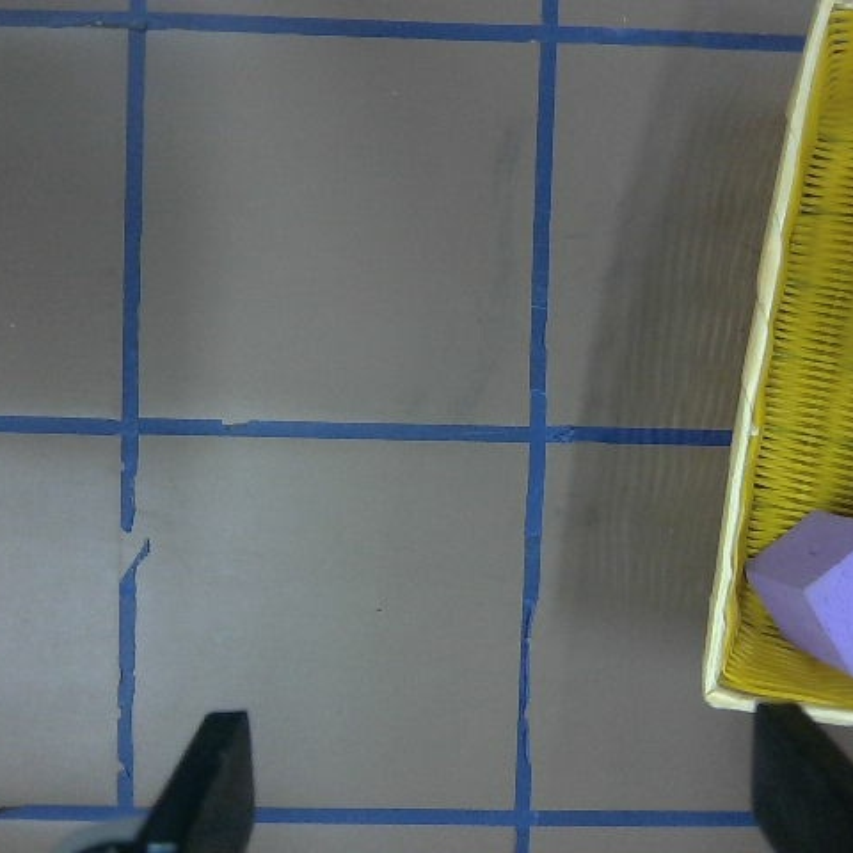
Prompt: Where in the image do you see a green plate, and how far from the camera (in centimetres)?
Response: I can't answer that: there isn't a green plate in the photo.

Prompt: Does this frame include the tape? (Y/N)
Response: Y

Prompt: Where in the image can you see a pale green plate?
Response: I can't find the pale green plate in this picture.

